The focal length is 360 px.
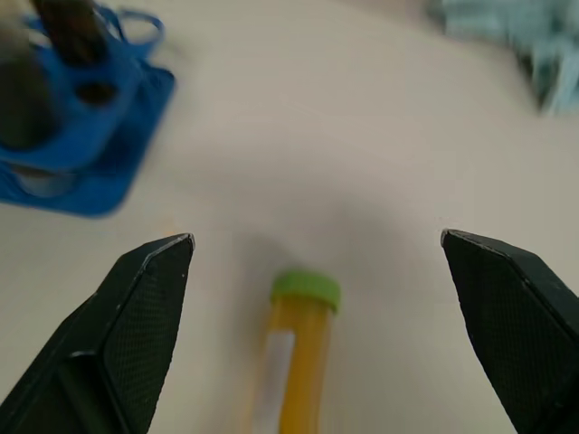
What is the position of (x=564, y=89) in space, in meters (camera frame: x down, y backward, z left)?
(-0.114, -0.312, -0.249)

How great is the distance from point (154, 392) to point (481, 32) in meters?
0.448

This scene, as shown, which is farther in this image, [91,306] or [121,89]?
[121,89]

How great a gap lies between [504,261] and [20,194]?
22.8 cm

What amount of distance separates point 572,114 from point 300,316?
369mm

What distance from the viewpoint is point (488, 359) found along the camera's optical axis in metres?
0.078

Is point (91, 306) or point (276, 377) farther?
point (276, 377)

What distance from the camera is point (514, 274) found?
0.230 feet

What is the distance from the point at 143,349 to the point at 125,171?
0.573ft

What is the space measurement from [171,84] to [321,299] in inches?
7.88

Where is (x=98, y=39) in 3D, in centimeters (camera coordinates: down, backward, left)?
(-9.6, -19.1, 10.0)

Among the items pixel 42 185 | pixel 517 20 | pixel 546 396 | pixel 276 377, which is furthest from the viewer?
pixel 517 20

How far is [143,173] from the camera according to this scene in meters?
0.227

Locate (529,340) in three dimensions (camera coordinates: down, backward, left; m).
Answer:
(0.023, -0.066, -0.046)

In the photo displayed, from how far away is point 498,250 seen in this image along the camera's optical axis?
7.7 centimetres

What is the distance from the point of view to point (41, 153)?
0.165 meters

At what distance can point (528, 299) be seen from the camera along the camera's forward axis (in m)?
0.066

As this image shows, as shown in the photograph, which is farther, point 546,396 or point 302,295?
point 302,295

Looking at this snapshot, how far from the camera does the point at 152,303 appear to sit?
0.238 ft

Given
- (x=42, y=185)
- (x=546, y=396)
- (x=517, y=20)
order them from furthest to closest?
1. (x=517, y=20)
2. (x=42, y=185)
3. (x=546, y=396)

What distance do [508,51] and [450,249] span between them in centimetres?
37.8

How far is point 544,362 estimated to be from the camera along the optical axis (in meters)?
0.062

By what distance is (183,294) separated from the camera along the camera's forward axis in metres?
0.091
